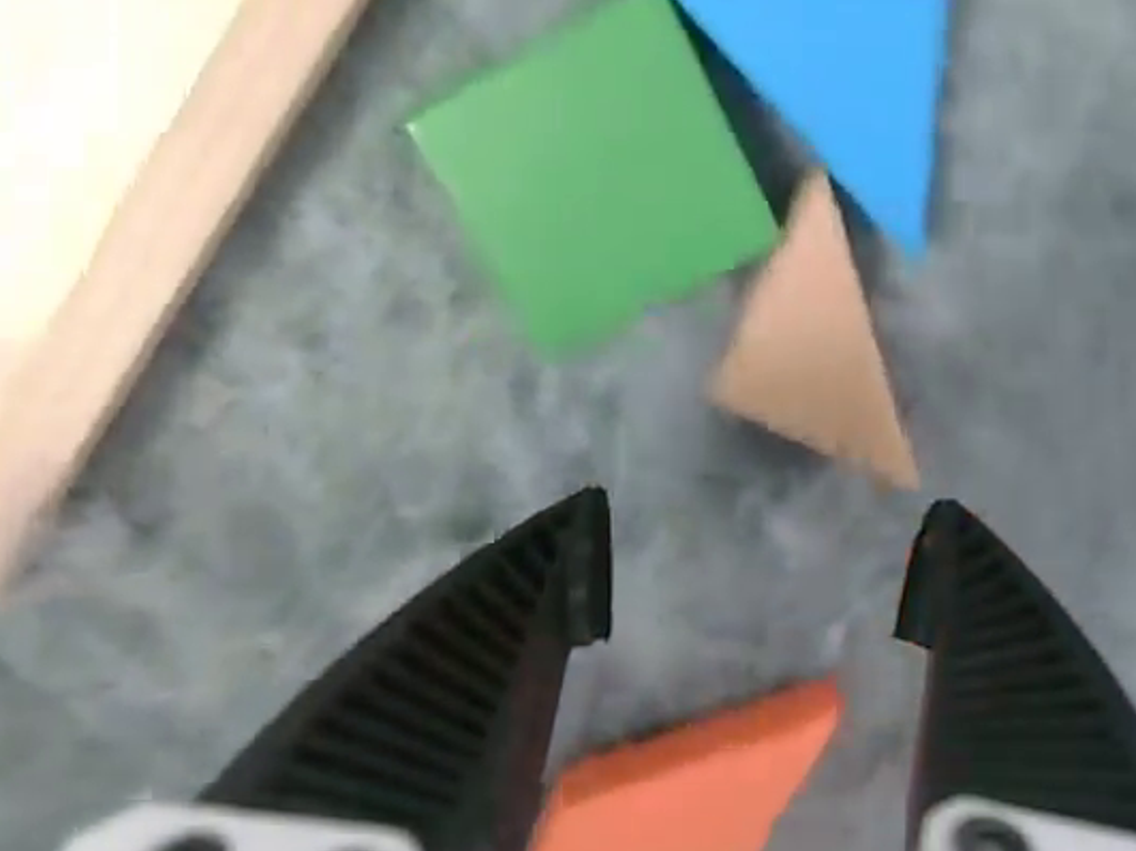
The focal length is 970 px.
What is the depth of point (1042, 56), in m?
0.14
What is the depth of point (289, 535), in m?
0.15
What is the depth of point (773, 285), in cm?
13.6
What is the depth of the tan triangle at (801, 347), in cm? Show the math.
Physical size ≈ 2.4 cm
Edges: (715, 374), (872, 326)
Size in the image = √((872 − 715)² + (374 − 326)²) = 164 px
Distance = focal length × physical size / size in the image = 970 × 2.4 / 164 = 14.2 cm
